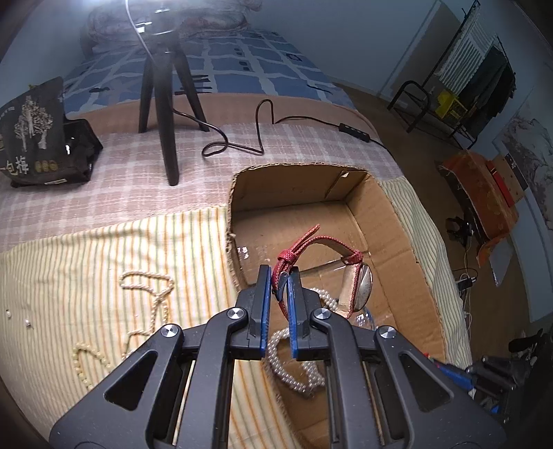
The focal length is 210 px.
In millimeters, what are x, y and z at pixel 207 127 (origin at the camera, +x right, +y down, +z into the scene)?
(-106, -138, 292)

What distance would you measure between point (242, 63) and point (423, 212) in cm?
61.1

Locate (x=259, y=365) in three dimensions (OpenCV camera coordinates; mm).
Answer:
(-16, 131, 156)

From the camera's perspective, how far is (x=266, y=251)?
209mm

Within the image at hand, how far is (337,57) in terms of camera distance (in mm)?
1274

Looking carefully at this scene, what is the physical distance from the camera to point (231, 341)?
0.215 ft

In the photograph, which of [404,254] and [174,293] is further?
[404,254]

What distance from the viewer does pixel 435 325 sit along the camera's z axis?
15.6 cm

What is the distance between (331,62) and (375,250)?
1.69 metres

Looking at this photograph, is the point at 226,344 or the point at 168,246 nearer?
the point at 226,344

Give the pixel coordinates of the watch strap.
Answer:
[311, 242]

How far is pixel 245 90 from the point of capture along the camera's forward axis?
406mm

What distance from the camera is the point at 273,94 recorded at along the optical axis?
1.393 feet

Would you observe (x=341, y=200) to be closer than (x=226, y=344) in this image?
No

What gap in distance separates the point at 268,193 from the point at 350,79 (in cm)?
182.6

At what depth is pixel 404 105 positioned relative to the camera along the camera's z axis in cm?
169.8

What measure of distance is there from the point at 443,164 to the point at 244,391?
1746mm

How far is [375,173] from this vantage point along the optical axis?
1.121ft
